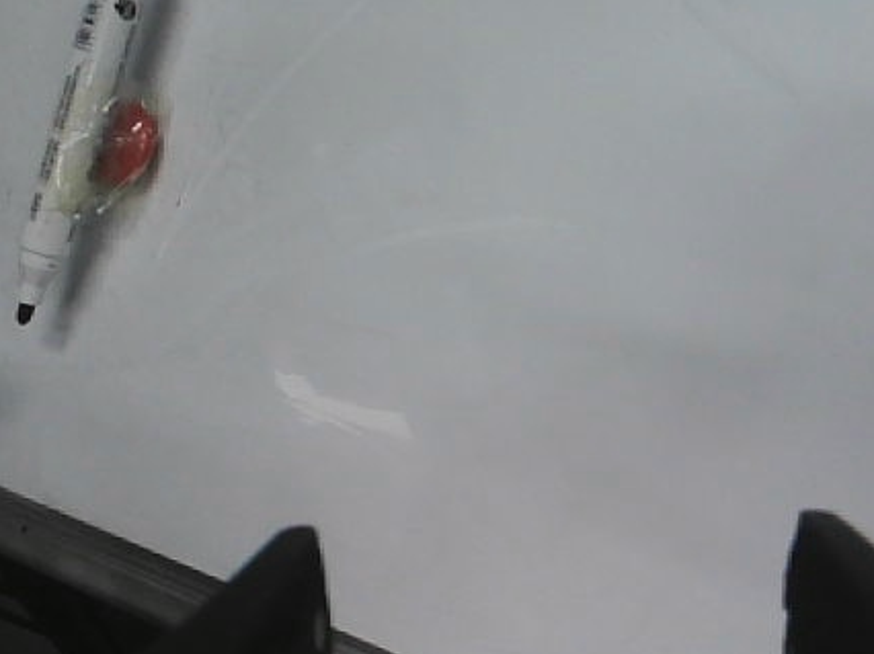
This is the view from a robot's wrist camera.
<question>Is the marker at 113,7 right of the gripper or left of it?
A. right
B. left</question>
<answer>B. left</answer>
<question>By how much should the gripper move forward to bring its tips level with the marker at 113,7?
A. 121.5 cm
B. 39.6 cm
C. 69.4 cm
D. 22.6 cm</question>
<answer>D. 22.6 cm</answer>
